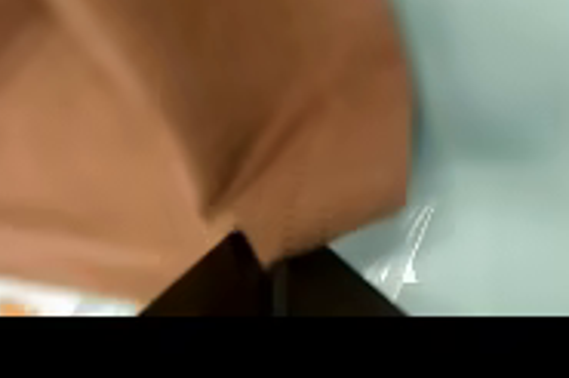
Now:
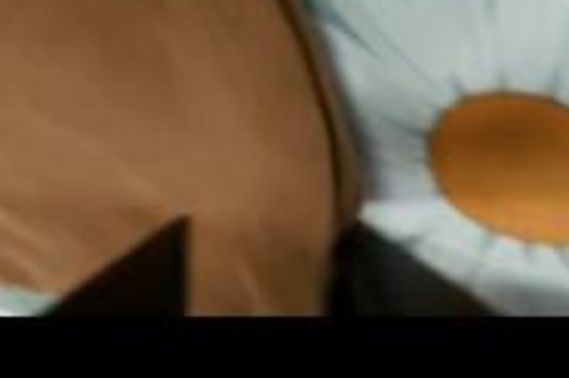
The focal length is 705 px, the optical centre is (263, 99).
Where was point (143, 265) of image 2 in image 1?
on the gripper
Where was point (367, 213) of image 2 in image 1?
moved
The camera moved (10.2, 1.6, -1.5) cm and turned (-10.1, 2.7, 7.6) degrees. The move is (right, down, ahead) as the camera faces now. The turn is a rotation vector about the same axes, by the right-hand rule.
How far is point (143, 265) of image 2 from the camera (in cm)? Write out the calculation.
Match in image 1: it moves with the camera, so can't triangulate
Depth ≈ 15.5 cm
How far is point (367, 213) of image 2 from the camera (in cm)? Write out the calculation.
Match in image 1: it moved, so can't triangulate
Depth ≈ 16.2 cm
